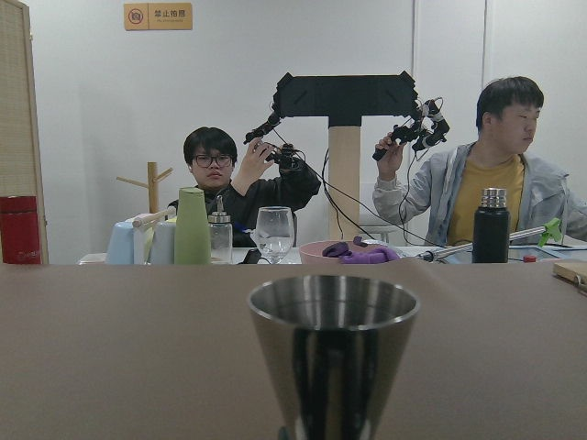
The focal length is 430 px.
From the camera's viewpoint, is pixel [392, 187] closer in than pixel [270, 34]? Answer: yes
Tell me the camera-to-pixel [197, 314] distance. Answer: 51.4 centimeters
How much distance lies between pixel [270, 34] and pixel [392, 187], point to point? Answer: 144.3 centimeters
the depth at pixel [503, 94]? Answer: 140.4 centimeters
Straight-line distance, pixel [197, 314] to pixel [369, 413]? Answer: 33.8 centimeters
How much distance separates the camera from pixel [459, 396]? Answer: 32.8 centimeters
